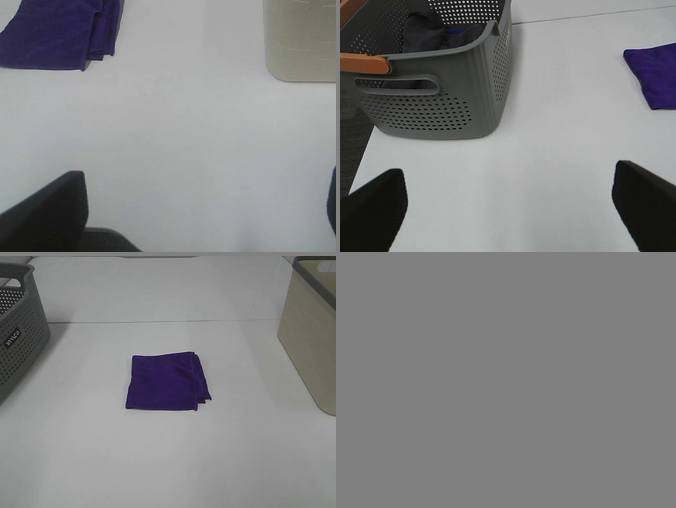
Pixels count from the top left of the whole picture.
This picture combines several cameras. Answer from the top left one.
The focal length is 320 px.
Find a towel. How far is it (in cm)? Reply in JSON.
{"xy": [61, 26], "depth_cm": 50.4}
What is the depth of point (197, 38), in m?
0.492
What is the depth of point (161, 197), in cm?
35.9
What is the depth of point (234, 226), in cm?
33.9
